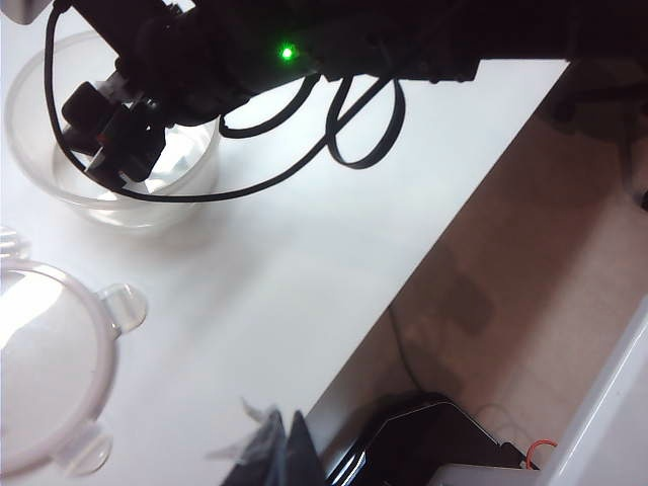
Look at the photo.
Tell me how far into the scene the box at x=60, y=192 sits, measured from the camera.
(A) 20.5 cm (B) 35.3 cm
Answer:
(B) 35.3 cm
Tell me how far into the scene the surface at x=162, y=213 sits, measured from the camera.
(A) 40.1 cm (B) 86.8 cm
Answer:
(A) 40.1 cm
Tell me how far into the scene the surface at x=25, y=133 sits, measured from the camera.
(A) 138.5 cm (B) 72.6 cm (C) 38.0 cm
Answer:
(C) 38.0 cm
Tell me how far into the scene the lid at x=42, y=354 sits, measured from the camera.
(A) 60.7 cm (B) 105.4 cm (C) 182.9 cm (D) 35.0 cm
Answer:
(D) 35.0 cm
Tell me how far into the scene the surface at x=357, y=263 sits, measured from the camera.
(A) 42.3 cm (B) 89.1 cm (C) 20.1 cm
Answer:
(A) 42.3 cm
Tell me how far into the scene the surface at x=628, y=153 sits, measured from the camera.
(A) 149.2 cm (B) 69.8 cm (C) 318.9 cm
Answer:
(A) 149.2 cm
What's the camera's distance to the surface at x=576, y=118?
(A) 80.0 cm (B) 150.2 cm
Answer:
(B) 150.2 cm
